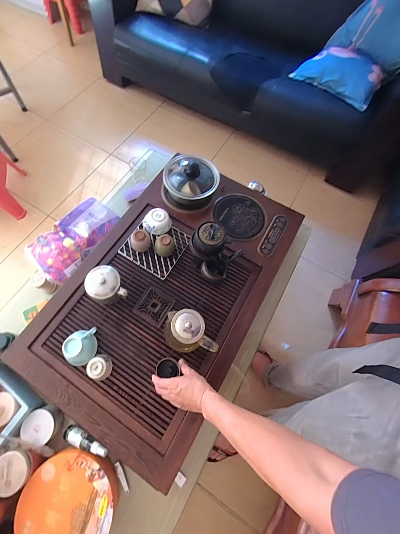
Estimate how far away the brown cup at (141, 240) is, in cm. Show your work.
Opposite edges: (140, 228), (140, 252)
Actual size ≈ 7.8 cm
Size in the image = 252 - 228 = 24 px
Focal length ≈ 230 px
Distance from the camera = focal length × actual size / size in the image = 230 × 7.8 / 24 = 74.8 cm
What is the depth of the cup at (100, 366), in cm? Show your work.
Opposite edges: (99, 354), (99, 381)
Actual size ≈ 7.3 cm
Size in the image = 381 - 354 = 27 px
Distance from the camera = focal length × actual size / size in the image = 230 × 7.3 / 27 = 62.2 cm
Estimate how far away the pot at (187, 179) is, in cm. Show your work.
Opposite edges: (162, 179), (220, 179)
Actual size ≈ 20.9 cm
Size in the image = 220 - 162 = 58 px
Distance from the camera = focal length × actual size / size in the image = 230 × 20.9 / 58 = 82.9 cm
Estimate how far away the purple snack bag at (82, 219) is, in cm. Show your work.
Opposite edges: (102, 203), (72, 238)
Actual size ≈ 16.4 cm
Size in the image = √((102 - 72)² + (238 - 203)²) = 46 px
Distance from the camera = focal length × actual size / size in the image = 230 × 16.4 / 46 = 82.0 cm
